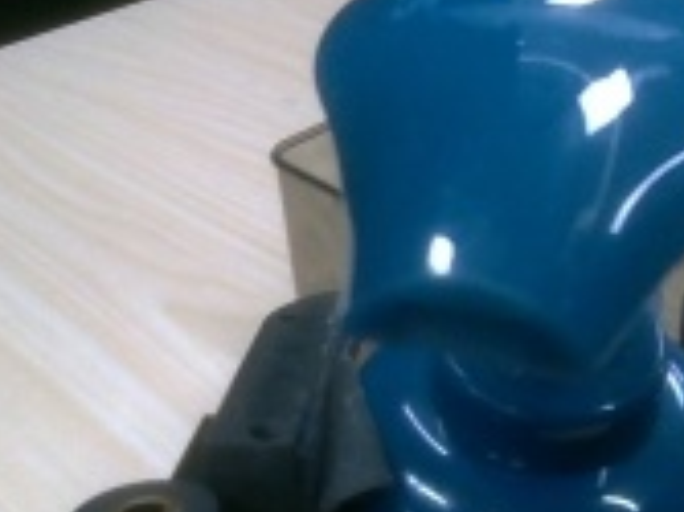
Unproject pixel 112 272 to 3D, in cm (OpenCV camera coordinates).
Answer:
(-9.4, 0.7, 38.1)

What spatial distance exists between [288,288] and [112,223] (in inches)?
3.82

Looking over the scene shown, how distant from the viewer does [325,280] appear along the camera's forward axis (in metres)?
0.31

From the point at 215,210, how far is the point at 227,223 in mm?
12

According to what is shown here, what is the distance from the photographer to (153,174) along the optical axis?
442 millimetres

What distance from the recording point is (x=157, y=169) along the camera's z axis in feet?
1.46

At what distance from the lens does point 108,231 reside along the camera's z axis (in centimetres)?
40.5

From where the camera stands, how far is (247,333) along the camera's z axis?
13.47 inches

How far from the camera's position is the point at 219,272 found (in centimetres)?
37.6

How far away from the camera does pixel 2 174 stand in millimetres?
451

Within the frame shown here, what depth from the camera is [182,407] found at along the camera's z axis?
0.31 m

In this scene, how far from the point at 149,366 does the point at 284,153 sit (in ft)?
0.32

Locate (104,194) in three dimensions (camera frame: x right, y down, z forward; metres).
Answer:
(-0.109, -0.028, 0.430)

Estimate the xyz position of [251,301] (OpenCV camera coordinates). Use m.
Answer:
(-0.035, 0.018, 0.359)

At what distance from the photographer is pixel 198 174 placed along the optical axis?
43.9cm

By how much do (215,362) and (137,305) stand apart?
5.0 cm
